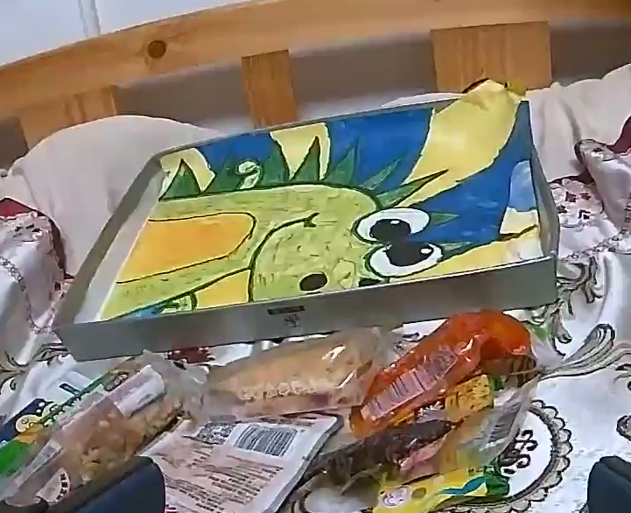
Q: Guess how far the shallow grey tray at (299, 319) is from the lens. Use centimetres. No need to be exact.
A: Roughly 40 centimetres
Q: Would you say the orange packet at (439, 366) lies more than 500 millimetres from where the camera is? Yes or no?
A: No
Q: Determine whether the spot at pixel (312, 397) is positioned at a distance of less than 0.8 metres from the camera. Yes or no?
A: Yes
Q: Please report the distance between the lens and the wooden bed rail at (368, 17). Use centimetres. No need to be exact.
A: Roughly 60 centimetres
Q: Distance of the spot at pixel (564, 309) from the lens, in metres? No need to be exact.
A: Roughly 0.37 metres
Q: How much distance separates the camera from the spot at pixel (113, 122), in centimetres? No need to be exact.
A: Roughly 64 centimetres
